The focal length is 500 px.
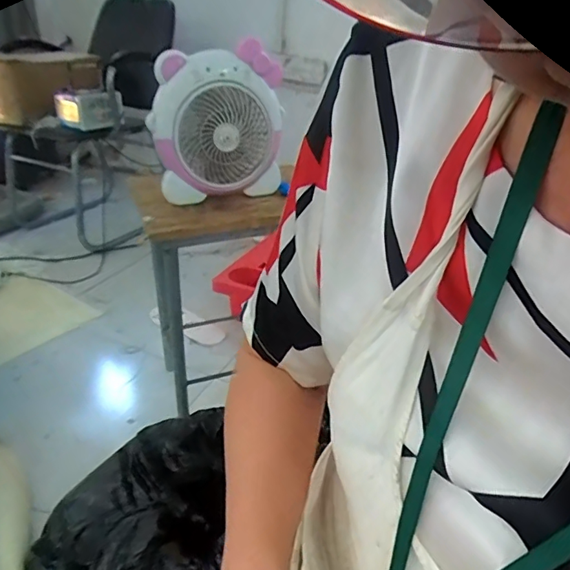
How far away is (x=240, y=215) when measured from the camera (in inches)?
37.61

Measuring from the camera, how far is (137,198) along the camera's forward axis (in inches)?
40.55

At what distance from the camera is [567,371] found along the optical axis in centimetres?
19.1

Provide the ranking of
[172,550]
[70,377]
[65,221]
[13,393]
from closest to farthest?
[172,550] → [13,393] → [70,377] → [65,221]

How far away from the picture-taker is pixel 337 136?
0.26m

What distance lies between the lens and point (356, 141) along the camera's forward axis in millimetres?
257

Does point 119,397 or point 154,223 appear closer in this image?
point 154,223

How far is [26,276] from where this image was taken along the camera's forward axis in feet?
6.05

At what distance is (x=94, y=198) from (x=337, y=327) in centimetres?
221.8

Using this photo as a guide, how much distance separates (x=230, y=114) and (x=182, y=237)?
0.25m

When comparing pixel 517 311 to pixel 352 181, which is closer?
pixel 517 311

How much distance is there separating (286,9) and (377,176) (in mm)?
2183

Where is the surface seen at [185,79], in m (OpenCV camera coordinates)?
(-0.186, -0.384, 0.943)

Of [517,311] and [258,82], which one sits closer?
[517,311]

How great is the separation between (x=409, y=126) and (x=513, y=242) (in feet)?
0.26

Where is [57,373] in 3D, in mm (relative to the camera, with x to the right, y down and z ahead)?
(-621, 240, 1374)

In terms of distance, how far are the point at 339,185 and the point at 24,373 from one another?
1282mm

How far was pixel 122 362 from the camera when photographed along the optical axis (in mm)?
1380

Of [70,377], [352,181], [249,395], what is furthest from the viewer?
[70,377]

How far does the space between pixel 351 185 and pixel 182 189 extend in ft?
2.56

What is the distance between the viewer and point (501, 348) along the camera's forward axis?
21.2 cm

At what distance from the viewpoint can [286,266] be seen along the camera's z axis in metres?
0.34

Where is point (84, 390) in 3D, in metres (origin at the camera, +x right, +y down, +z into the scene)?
(-0.524, 0.276, 1.316)
